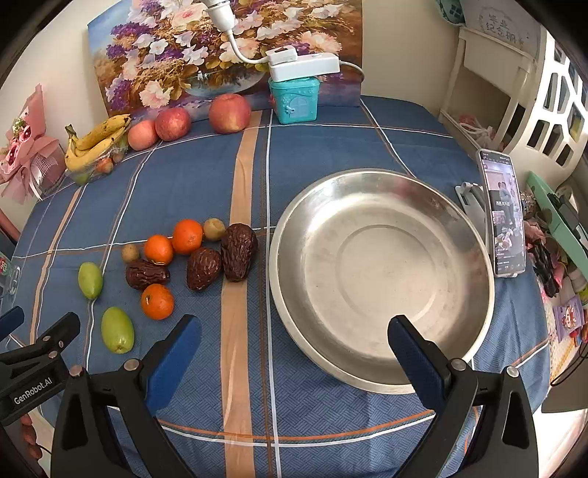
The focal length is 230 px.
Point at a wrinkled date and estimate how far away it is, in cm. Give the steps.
Location: (239, 241)
Opposite edges: (226, 277), (246, 225)
Size in the image = √((246 − 226)² + (277 − 225)²) = 56 px
Real size ≈ 5.2 cm
Depth = focal length × real size ÷ size in the image = 230 × 5.2 ÷ 56 = 21.4 cm
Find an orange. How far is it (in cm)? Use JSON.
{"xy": [156, 298], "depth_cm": 17.8}
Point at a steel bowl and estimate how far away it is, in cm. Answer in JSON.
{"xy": [368, 246], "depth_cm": 22.3}
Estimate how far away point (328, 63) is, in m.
0.26
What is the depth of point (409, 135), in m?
0.33
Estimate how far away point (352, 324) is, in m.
0.19
